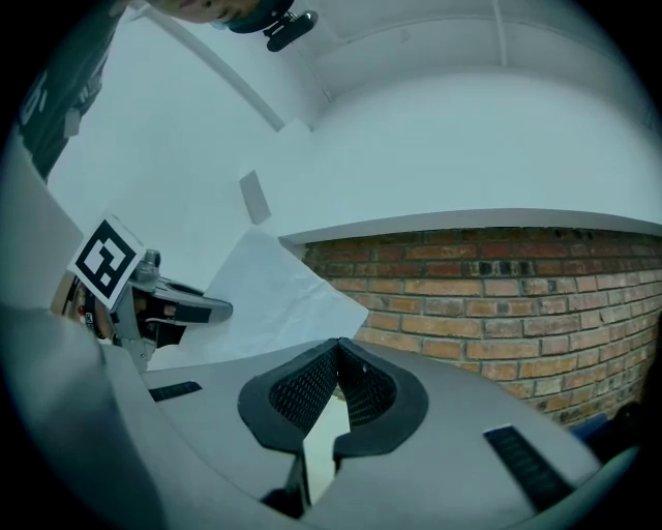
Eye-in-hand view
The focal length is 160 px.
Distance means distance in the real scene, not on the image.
### How long would a straight line from the spot at pixel column 329, row 147 to the spot at pixel column 454, row 353 be? Reply in plain English.
Between the spot at pixel column 329, row 147 and the spot at pixel column 454, row 353, the distance is 1013 mm.

### How long would a straight line from the spot at pixel column 427, row 140 to the spot at pixel column 215, row 140 be? Reply in plain English.
Between the spot at pixel column 427, row 140 and the spot at pixel column 215, row 140, the distance is 902 mm.

### How long would a straight line from the spot at pixel column 389, row 379 to the spot at pixel column 238, row 294 be? Reply in plain English.
Between the spot at pixel column 389, row 379 and the spot at pixel column 238, row 294, the distance is 201 mm.

### ok so the spot at pixel column 215, row 140 and the spot at pixel column 427, row 140, which one is further away from the camera in this shot
Reply in plain English.
Between the spot at pixel column 427, row 140 and the spot at pixel column 215, row 140, the one that lies farther from the camera is the spot at pixel column 215, row 140.

### Which one is more distant from the lens: the spot at pixel column 238, row 294 or the spot at pixel column 389, row 379? Reply in plain English.
Of the spot at pixel column 238, row 294 and the spot at pixel column 389, row 379, the more remote from the camera is the spot at pixel column 238, row 294.

